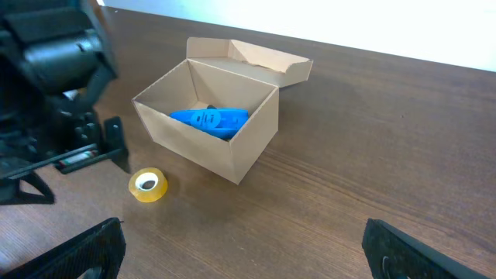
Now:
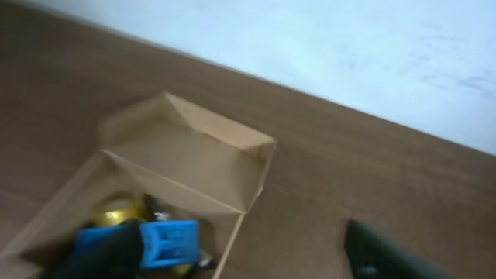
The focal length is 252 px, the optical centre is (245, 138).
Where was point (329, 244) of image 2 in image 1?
[362, 143]
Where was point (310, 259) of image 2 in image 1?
[342, 151]
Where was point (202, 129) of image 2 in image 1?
[256, 61]
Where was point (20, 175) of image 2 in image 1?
[134, 95]
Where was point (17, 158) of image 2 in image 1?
[132, 87]
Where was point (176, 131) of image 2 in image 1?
[236, 61]
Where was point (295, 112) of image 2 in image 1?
[339, 60]
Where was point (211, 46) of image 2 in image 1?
[267, 17]
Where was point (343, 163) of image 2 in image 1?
[382, 92]
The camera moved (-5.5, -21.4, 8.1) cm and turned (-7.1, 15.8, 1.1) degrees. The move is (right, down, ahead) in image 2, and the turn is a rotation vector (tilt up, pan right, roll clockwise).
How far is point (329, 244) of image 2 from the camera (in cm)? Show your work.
Same point in image 1: (362, 143)
Lens distortion: small
Without the rotation = (362, 143) rotated by (7.1, -15.8, -1.1) degrees = (285, 111)
Parallax in y = 111 - 244 = -133 px
Pixels from centre = 111 - 138 = -27 px
Depth = (focal length · move down - pixels from centre · move ahead) / parallax = (252 · (-21.4) - (-27) · 8.1) / (-133) = (-5392.8 - (-218.7)) / (-133) = -5174.1 / (-133) = 38.9 cm
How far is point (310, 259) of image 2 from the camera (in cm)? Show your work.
Same point in image 1: (342, 151)
Lens distortion: small
Without the rotation = (342, 151) rotated by (7.1, -15.8, -1.1) degrees = (268, 119)
Parallax in y = 119 - 259 = -140 px
Pixels from centre = 119 - 138 = -19 px
Depth = (focal length · move down - pixels from centre · move ahead) / parallax = (252 · (-21.4) - (-19) · 8.1) / (-140) = (-5392.8 - (-153.9)) / (-140) = -5238.9 / (-140) = 37.4 cm
